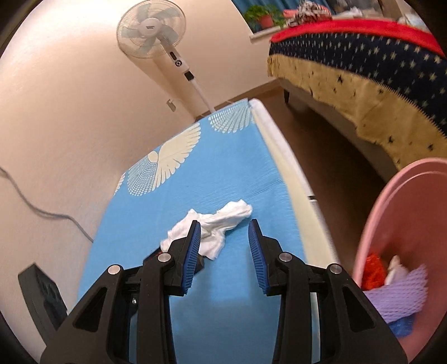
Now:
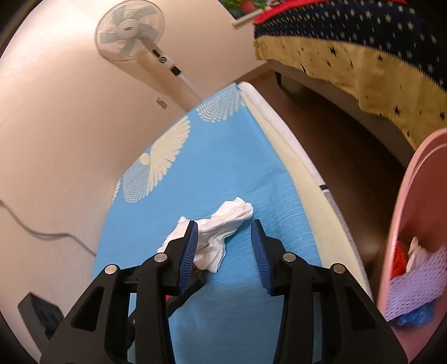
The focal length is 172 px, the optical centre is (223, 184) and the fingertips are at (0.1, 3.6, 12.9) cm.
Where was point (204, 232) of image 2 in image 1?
[208, 223]
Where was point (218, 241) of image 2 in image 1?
[219, 233]
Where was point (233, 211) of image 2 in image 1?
[235, 209]
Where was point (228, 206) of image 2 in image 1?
[231, 205]
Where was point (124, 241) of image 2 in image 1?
[125, 230]
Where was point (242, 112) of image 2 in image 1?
[251, 128]
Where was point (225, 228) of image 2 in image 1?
[227, 223]
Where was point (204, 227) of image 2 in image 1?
[209, 219]
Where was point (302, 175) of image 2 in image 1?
[296, 186]
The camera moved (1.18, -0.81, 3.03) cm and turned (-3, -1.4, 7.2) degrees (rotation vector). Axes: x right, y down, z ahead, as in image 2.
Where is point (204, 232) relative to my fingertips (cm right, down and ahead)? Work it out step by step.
Same point in image 1: (208, 223)
Lens distortion: too large to triangulate
Depth ≈ 13.3 cm
Right of the camera ≈ -1.5 cm
Down from the camera ≈ 3.9 cm
From the fingertips = (right, down, depth) - fingertips = (-1.5, 3.9, 13.3) - (0.1, 3.6, 12.9) = (-1.6, 0.3, 0.4) cm
Would the fingertips close on that exact spot? yes
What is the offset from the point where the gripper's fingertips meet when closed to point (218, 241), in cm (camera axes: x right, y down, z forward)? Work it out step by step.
Same point in image 1: (219, 233)
Lens distortion: small
Without the rotation = (219, 233) rotated by (3, 1.4, -7.2) degrees = (229, 223)
Shift in y = 223 - 241 = -18 px
Pixels from centre = 223 - 184 = 39 px
Depth = (focal length · move down - pixels from centre · move ahead) / shift = (172 · (-0.81) - 39 · 3.03) / (-18) = (-139.32 - 118.17) / (-18) = -257.49 / (-18) = 14.3 cm
Right of the camera ≈ -0.4 cm
Down from the camera ≈ 5.0 cm
From the fingertips = (right, down, depth) - fingertips = (-0.4, 5.0, 14.3) - (0.1, 3.6, 12.9) = (-0.5, 1.4, 1.4) cm
Would the fingertips close on that exact spot? maybe
